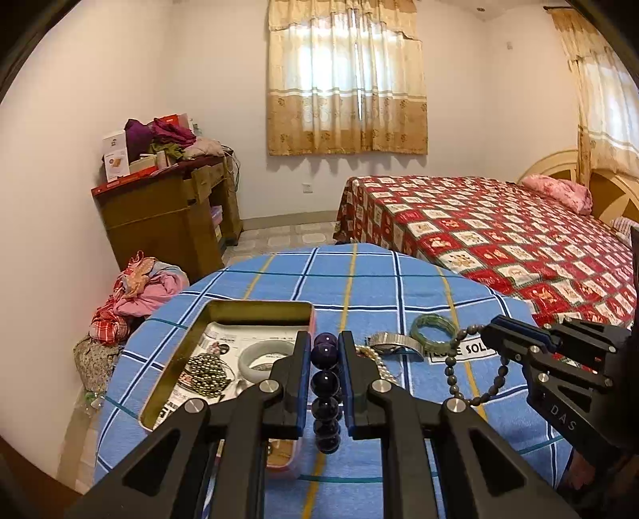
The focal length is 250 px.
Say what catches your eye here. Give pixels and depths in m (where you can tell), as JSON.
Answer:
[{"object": "blue checked cloth", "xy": [399, 288], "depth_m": 0.367}, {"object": "pale bangle", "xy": [265, 349]}, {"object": "grey-brown bead bracelet", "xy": [475, 367]}, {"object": "metal watch band", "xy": [393, 343]}]

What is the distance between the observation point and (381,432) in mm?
64

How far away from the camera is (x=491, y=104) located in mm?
1708

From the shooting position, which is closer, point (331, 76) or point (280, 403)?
point (280, 403)

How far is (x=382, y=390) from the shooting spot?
0.074m

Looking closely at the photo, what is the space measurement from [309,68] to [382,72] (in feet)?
2.101

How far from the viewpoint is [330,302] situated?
0.354m

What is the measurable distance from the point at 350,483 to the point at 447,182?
1503mm

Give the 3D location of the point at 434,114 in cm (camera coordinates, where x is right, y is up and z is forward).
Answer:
(107.7, 154.6, 180.9)

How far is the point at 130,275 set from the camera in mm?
875

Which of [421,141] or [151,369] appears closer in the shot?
[151,369]

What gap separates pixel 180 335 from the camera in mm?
293

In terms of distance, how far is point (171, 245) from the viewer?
3.529 ft

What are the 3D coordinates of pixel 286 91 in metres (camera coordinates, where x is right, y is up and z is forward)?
(-0.299, 1.525, 1.608)

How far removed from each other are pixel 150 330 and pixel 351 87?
7.258 ft

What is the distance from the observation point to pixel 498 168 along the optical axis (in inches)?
84.14

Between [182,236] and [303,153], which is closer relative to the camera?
[182,236]

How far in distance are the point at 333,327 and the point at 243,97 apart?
215.5 cm
